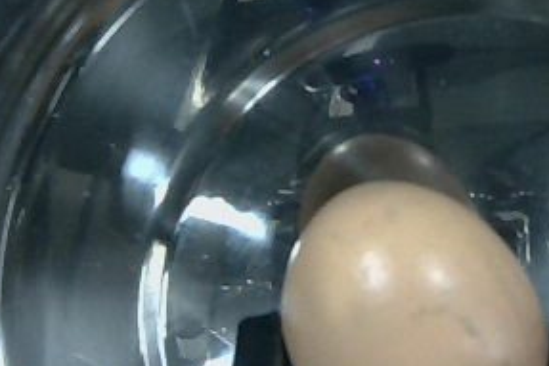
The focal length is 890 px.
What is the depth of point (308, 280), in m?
0.146
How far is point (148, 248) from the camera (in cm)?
17.8
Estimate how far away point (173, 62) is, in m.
0.168
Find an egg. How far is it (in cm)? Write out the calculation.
Pixel: (416, 340)
Edges: (285, 346), (548, 346)
Span in pixels = 548 - 285 = 263 px
Physical span ≈ 4.3 cm
Depth = focal length · physical span / span in pixels = 890 · 4.3 / 263 = 14.6 cm
